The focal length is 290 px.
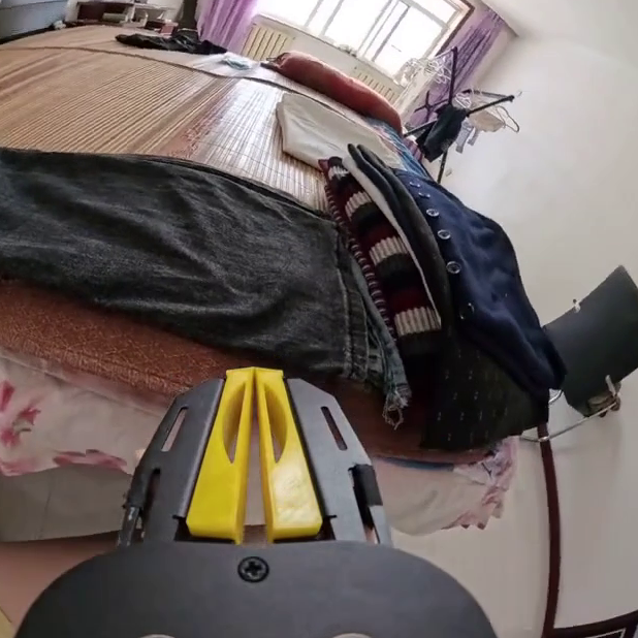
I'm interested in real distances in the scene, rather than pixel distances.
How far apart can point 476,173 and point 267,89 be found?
2816 mm

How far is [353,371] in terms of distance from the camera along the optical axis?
0.281 metres

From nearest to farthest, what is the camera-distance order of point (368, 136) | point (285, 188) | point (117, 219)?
point (117, 219) < point (285, 188) < point (368, 136)

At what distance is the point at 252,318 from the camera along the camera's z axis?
0.240m

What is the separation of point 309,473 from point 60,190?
1.160 ft

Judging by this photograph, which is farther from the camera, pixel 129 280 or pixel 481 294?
pixel 481 294

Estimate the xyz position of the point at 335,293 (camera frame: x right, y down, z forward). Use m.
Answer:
(0.018, -0.028, 0.319)

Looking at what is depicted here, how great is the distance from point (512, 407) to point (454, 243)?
0.179m

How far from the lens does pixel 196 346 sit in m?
0.204

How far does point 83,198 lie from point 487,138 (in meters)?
3.653

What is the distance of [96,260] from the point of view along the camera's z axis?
18.8cm

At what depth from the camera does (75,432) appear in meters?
0.166

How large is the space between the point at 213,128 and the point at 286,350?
0.460 metres

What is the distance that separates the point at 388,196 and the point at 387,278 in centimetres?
10.3

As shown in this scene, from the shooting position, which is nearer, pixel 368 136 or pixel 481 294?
pixel 481 294

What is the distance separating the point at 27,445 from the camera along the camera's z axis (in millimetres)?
151

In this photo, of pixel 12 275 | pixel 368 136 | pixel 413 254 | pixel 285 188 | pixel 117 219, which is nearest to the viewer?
pixel 12 275

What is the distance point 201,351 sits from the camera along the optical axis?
8.05 inches

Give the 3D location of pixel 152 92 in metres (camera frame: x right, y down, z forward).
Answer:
(-0.351, -0.539, 0.481)

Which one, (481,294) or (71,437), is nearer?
(71,437)

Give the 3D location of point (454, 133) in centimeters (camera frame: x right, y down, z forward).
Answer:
(124.4, -158.7, 215.3)

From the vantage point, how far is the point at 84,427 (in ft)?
0.550

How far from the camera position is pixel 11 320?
13.7 centimetres
